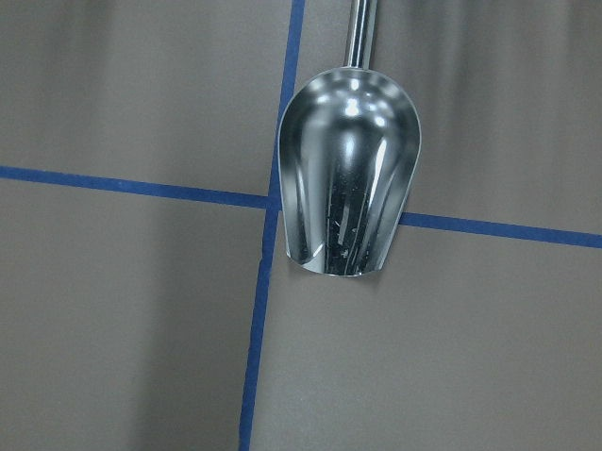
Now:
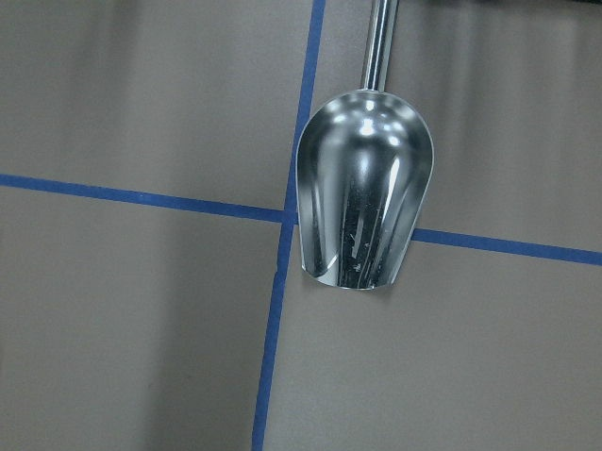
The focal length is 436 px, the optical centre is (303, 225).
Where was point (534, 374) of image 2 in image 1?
[527, 360]
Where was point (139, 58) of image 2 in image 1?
[115, 40]
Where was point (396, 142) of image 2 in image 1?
[383, 123]
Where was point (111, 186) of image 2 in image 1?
[89, 174]
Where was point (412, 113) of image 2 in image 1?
[398, 91]
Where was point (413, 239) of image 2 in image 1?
[401, 223]
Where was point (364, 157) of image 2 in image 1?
[350, 138]
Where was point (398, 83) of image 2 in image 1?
[384, 61]
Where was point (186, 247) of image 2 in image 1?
[168, 236]
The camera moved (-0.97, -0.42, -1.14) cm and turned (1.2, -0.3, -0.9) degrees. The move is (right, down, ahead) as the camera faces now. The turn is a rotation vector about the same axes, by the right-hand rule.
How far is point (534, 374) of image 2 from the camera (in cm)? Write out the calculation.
In image 1: (527, 360)
Lens distortion: small
Corrected for the turn = (527, 360) rotated by (-1.2, 0.3, 0.9) degrees = (529, 374)
Parallax in x = 529 - 534 = -5 px, too small to triangulate
Depth ≈ 33.6 cm
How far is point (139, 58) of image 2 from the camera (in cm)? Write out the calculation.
In image 1: (115, 40)
Lens distortion: small
Corrected for the turn = (115, 40) rotated by (-1.2, 0.3, 0.9) degrees = (122, 48)
Parallax in x = 122 - 139 = -17 px
Pixels from centre = 122 - 303 = -181 px
Depth = (focal length * move right - pixels from centre * move ahead) / parallax = (436 * (-0.97) - (-181) * (-1.14)) / (-17) = (-422.92 - 206.34) / (-17) = -629.26 / (-17) = 37.0 cm
